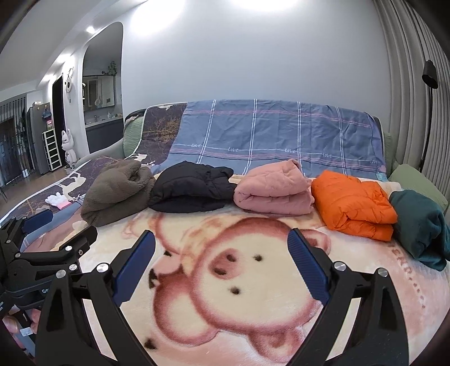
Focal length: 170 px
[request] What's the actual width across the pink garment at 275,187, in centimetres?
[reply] Roughly 19.4 cm.
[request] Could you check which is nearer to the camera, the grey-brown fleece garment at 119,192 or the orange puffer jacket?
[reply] The orange puffer jacket.
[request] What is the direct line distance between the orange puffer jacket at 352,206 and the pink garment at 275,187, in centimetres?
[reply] Roughly 20.8 cm.
